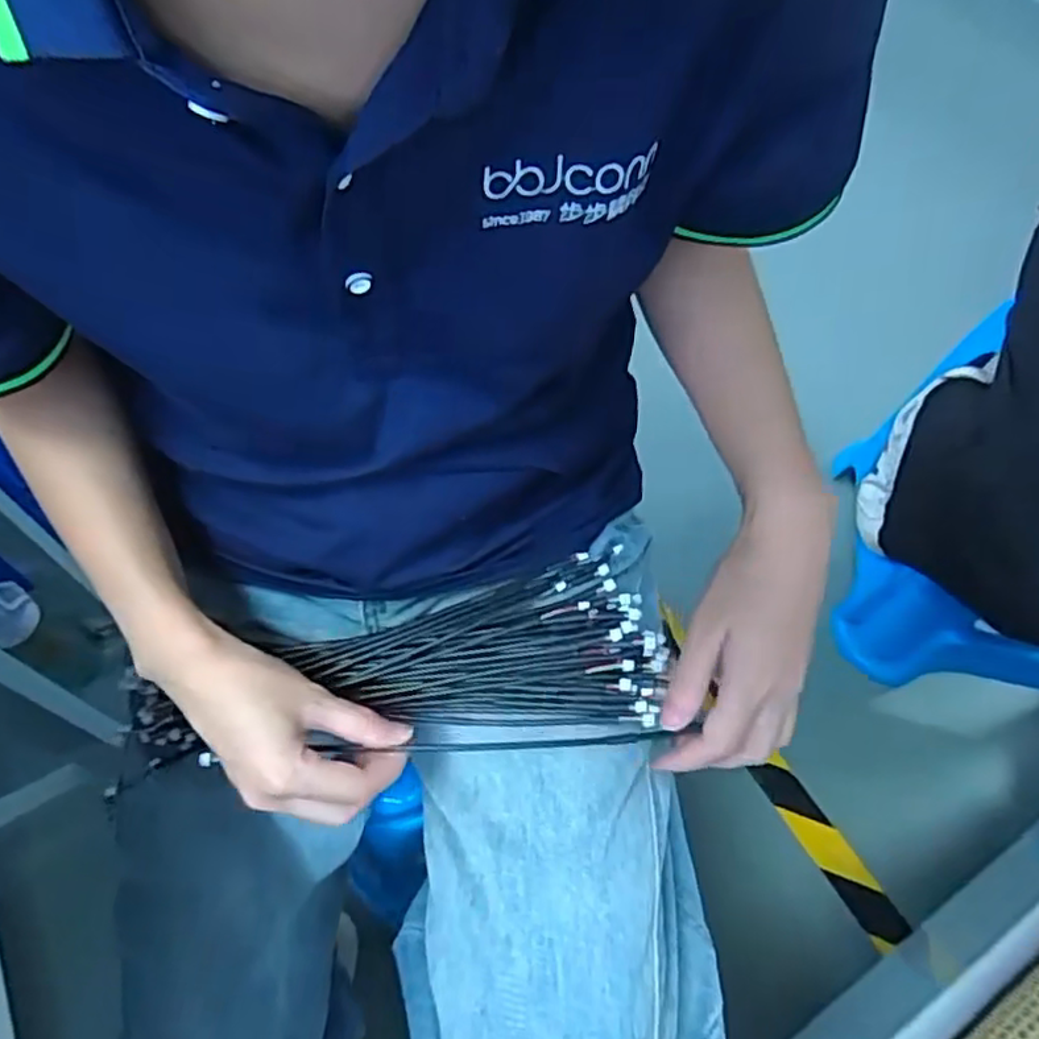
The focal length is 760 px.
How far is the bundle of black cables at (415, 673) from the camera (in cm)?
43.4
